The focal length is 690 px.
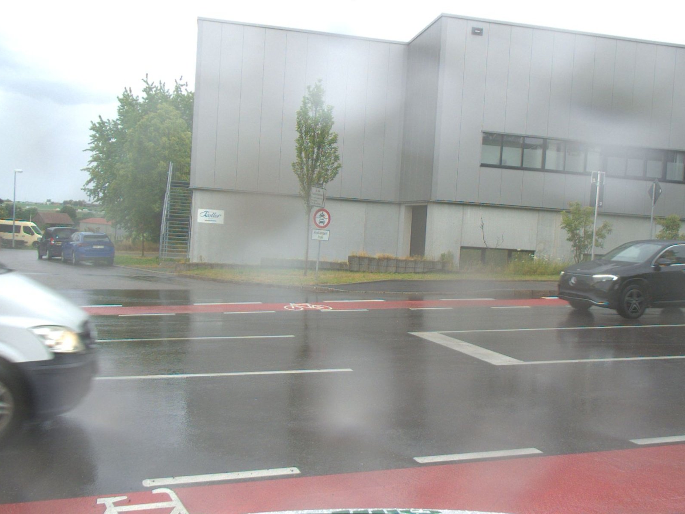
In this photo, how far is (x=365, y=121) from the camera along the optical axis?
33.4 m

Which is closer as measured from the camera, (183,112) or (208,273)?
(208,273)

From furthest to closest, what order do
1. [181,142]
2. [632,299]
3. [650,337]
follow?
[181,142] → [632,299] → [650,337]

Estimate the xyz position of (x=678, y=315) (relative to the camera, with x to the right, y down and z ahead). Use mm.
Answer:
(7204, 1193, 14744)

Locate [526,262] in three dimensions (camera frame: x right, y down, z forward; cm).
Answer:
(682, 19, 2555)

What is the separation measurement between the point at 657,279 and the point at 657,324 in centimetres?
164

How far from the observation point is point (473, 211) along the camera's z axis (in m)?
29.6

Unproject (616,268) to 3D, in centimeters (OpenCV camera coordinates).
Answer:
(592, 24, 1489)

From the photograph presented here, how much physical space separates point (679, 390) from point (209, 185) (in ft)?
87.8

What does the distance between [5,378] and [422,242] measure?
2728 centimetres

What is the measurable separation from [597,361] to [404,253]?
960 inches

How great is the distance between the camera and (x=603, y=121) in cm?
3034

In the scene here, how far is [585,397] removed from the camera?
7298mm

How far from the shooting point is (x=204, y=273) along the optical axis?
25200mm

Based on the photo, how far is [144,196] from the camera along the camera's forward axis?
130ft

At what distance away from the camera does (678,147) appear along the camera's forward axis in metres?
31.1

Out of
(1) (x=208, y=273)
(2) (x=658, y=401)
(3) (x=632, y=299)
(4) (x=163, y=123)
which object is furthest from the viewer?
(4) (x=163, y=123)

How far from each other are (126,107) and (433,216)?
55.1 meters

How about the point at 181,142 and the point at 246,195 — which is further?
the point at 181,142

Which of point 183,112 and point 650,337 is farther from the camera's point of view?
point 183,112

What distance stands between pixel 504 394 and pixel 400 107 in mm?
27676

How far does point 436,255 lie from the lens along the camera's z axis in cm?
2941

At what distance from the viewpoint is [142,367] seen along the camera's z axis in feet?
26.6
